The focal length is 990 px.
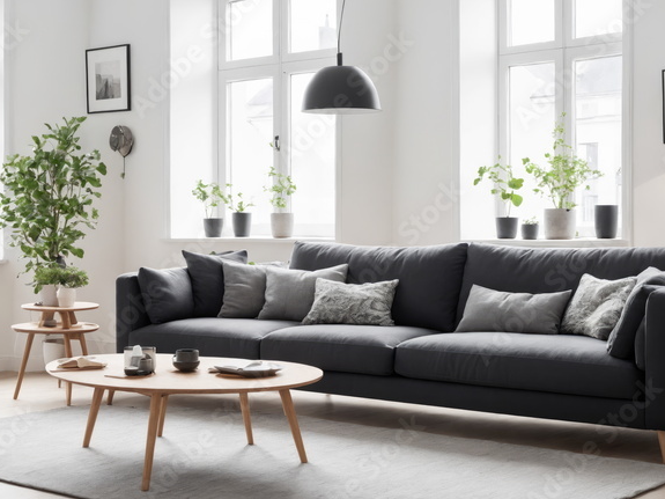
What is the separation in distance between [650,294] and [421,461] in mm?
1129

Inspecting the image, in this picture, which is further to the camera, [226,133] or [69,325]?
[226,133]

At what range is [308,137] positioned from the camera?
22.8ft

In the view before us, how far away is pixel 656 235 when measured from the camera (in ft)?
17.9

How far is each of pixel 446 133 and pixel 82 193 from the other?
2.65 metres

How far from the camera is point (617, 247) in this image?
211 inches

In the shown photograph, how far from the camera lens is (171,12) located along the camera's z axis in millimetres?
6975

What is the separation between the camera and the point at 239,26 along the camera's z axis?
290 inches

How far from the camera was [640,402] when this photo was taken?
160 inches

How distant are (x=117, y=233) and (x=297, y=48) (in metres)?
1.91

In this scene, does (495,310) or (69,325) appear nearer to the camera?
(495,310)

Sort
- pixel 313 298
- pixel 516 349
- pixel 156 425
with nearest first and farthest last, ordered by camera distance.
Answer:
1. pixel 156 425
2. pixel 516 349
3. pixel 313 298

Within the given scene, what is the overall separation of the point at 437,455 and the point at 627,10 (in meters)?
2.80

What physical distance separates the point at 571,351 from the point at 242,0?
4.21 m

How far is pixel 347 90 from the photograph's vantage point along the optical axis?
16.1ft

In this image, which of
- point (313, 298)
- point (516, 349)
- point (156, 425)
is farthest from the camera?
point (313, 298)

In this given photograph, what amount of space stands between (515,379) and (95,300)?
3.81 metres

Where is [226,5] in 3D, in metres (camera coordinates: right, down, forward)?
(-0.80, -1.84, 7.39)

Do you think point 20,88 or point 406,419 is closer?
point 406,419

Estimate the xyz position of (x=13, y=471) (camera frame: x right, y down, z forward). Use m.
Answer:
(-1.25, 0.87, 3.82)

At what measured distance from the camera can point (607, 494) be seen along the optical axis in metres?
3.56

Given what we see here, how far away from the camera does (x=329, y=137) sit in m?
6.86

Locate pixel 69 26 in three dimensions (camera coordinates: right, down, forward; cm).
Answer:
(-194, -165, 718)
